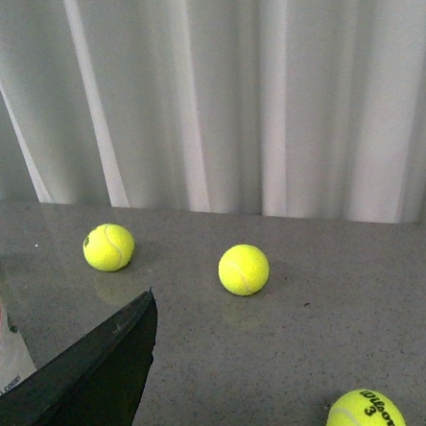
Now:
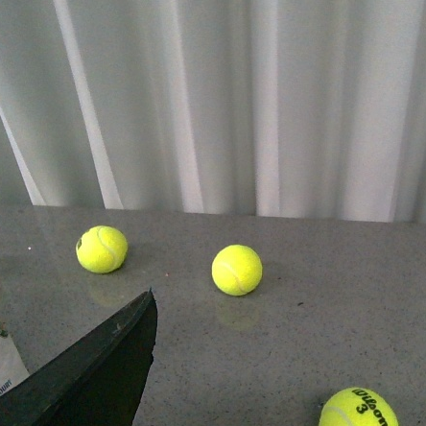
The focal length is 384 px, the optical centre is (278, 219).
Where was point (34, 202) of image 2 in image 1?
[40, 200]
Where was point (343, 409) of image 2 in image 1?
[350, 411]
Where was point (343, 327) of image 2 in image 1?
[349, 328]
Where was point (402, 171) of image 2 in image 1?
[409, 172]
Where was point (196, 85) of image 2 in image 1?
[204, 85]
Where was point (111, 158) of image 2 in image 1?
[118, 157]
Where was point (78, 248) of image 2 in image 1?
[85, 246]
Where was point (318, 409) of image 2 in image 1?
[324, 410]
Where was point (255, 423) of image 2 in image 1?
[262, 423]
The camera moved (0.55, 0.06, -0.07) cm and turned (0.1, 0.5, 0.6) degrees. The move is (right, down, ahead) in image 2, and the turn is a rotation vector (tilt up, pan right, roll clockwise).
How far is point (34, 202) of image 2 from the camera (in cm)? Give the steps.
Match in image 1: (40, 200)
Lens distortion: small
With the camera's turn undone = (40, 200) rotated by (-0.1, -0.5, -0.6) degrees = (35, 203)
Shift in x = 35 - 34 = 1 px, too small to triangulate
Depth ~ 76.2 cm
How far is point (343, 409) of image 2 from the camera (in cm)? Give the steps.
Match in image 1: (350, 411)
Lens distortion: small
With the camera's turn undone = (350, 411) rotated by (-0.1, -0.5, -0.6) degrees = (349, 411)
Shift in x = 349 - 343 = 6 px, too small to triangulate
Depth ~ 31.0 cm
